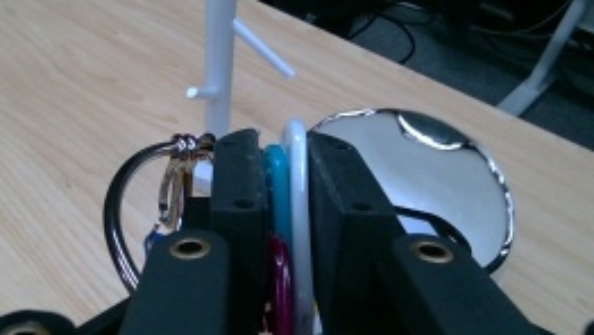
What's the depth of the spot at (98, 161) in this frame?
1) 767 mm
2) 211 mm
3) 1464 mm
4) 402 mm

4

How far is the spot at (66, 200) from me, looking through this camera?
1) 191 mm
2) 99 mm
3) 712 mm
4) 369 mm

4

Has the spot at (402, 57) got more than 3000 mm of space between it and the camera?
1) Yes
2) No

2

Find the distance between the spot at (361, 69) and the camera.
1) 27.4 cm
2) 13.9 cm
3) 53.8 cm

3

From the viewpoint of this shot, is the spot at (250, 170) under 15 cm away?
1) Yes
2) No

1

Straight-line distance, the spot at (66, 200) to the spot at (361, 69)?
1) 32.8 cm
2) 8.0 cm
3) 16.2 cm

1

